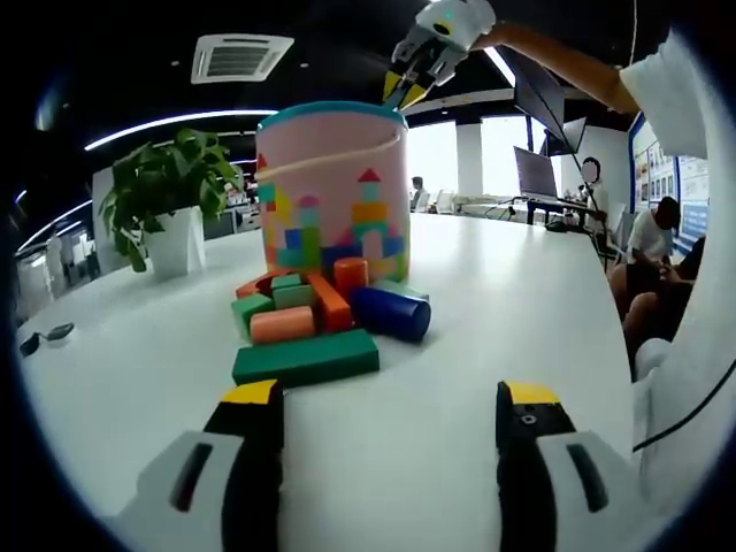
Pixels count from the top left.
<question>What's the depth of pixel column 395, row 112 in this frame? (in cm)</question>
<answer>around 21.8 cm</answer>
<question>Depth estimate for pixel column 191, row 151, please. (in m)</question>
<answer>around 0.285 m</answer>
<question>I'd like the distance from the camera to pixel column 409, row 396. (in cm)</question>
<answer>around 12.3 cm</answer>
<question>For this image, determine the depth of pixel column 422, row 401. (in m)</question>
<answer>around 0.118 m</answer>
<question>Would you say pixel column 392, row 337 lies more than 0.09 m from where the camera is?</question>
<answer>yes</answer>
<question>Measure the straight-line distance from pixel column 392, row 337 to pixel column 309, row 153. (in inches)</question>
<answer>around 7.0 in</answer>
